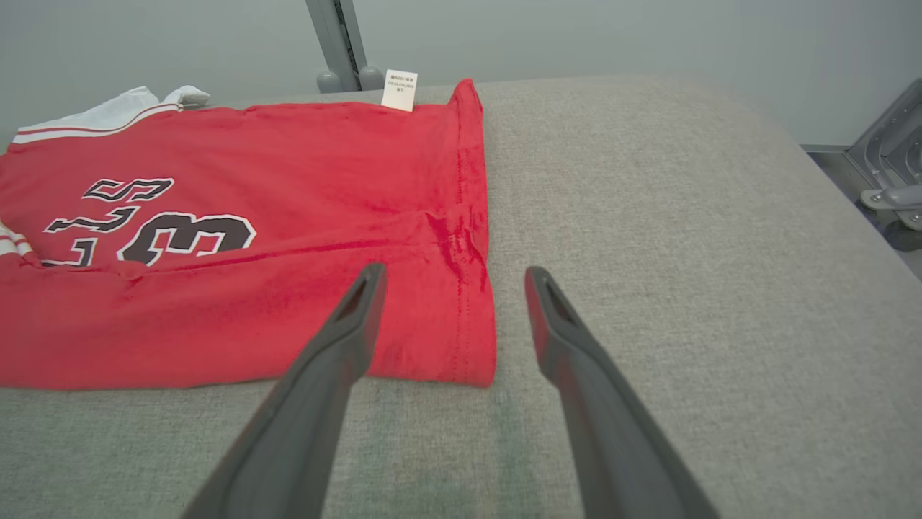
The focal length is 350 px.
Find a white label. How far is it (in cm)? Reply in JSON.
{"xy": [398, 80], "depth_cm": 28.1}
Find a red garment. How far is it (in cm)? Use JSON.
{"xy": [299, 192], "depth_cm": 22.8}
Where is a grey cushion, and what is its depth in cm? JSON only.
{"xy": [744, 293], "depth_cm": 18.3}
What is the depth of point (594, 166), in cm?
23.9
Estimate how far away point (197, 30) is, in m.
0.501
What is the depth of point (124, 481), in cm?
13.9
